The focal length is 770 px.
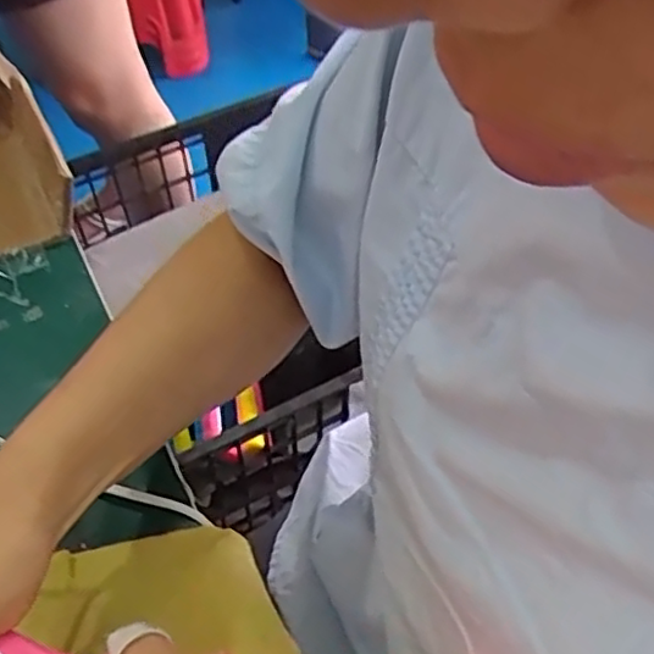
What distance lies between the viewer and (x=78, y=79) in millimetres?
885

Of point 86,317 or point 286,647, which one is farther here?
point 86,317

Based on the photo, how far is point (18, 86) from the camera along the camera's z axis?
52.2cm

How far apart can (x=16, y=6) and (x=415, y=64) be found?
61.3 cm

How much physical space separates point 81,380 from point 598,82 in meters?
0.28

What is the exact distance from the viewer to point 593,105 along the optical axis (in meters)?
0.09

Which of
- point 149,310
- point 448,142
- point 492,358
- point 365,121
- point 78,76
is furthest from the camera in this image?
point 78,76

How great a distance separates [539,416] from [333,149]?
16.5 cm

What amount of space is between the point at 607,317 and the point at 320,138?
0.607ft

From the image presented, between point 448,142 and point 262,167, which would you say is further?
point 262,167

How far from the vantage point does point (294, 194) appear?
0.35 m

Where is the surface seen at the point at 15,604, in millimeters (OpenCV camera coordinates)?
(-104, 93, 248)

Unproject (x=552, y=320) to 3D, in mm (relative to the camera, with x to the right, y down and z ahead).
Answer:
(63, -2, 214)

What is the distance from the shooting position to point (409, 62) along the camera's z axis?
28.9 cm

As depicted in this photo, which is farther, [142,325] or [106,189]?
[106,189]

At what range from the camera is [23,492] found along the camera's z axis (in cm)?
27.3

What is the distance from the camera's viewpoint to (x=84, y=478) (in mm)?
308

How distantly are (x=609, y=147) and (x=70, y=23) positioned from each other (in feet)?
2.91

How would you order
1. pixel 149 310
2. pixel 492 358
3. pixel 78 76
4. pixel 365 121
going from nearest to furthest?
pixel 492 358 → pixel 365 121 → pixel 149 310 → pixel 78 76

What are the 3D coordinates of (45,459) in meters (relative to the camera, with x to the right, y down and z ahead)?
(-0.107, 0.051, 0.288)

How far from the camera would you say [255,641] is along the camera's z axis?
345mm

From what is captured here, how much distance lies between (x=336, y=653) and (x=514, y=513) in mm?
265

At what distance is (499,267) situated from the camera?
0.23 meters
